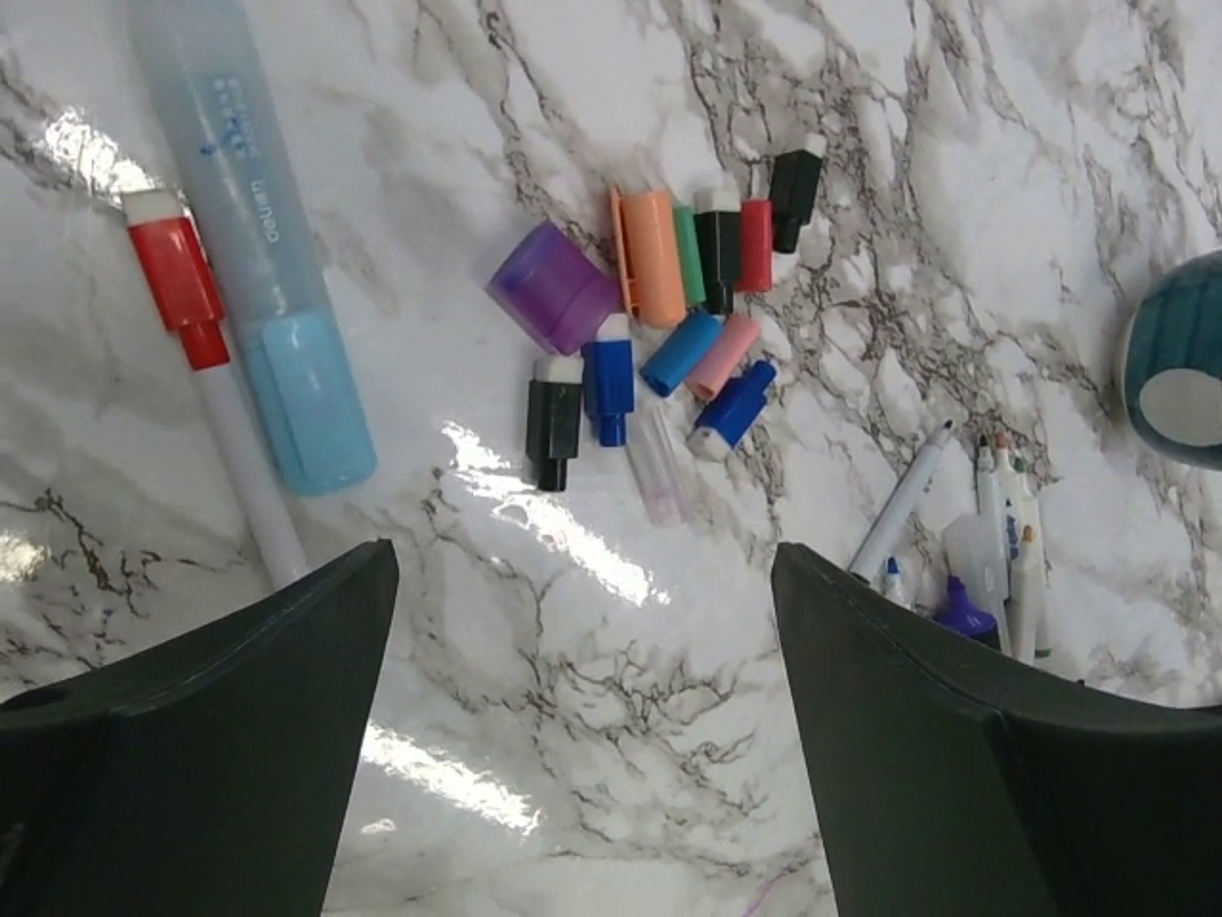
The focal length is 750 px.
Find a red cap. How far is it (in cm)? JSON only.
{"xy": [176, 274], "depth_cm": 16.8}
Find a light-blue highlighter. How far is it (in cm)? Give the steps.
Position in the image: (258, 230)
Endpoints: (209, 253), (307, 221)
Span in the image = √((307 − 209)² + (253 − 221)²) = 103 px
Physical span ≈ 2.4 cm
Distance = focal length × physical span ÷ span in the image = 750 × 2.4 ÷ 103 = 17.5 cm
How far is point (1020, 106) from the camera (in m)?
0.330
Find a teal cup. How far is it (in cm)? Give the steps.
Position in the image: (1180, 363)
Endpoints: (1169, 272), (1169, 457)
Span in the image = 457 − 272 = 185 px
Physical span ≈ 9.2 cm
Distance = focal length × physical span ÷ span in the image = 750 × 9.2 ÷ 185 = 37.3 cm
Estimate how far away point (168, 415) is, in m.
0.181
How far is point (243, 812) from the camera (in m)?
0.090
